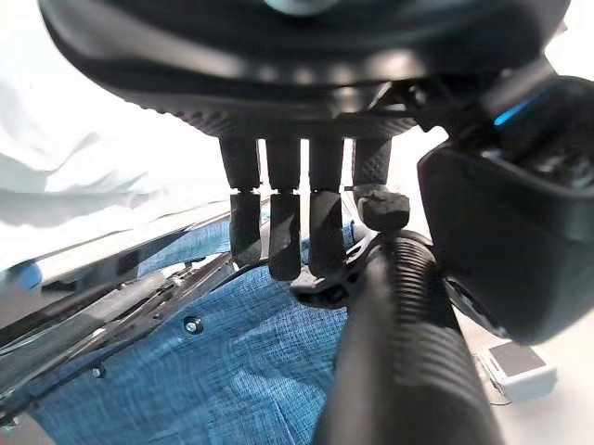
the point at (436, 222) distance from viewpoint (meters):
0.078
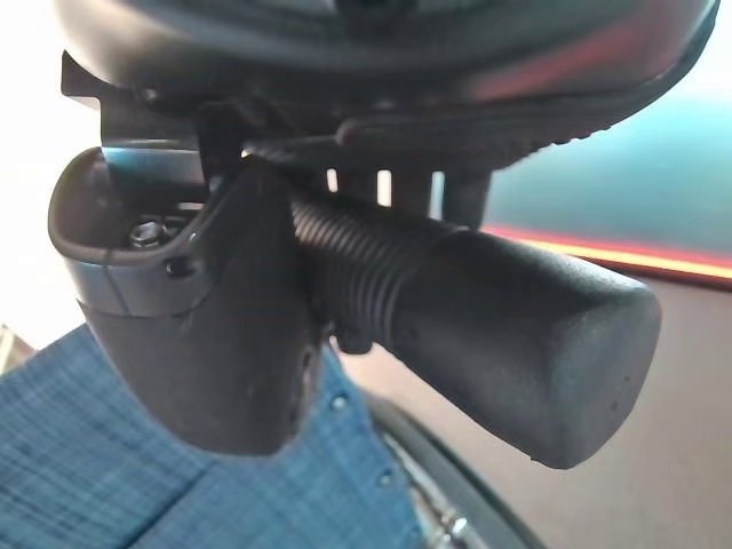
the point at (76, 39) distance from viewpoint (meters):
0.049
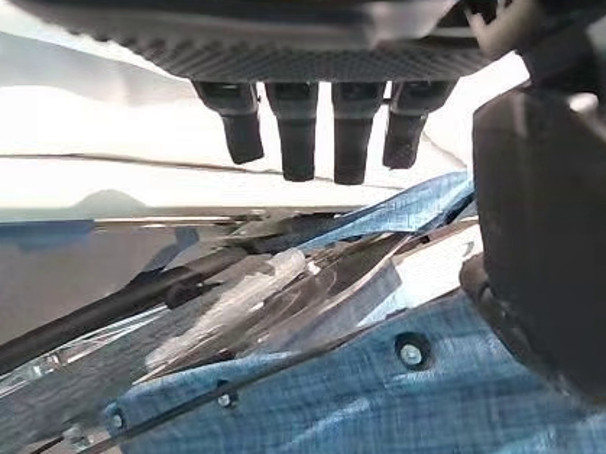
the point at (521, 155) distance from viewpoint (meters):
0.069
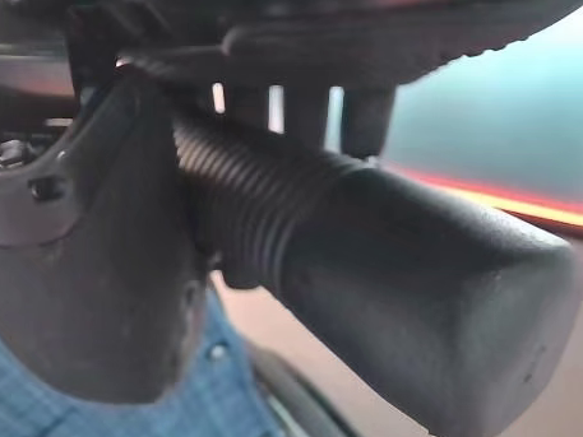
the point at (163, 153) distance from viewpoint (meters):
0.073
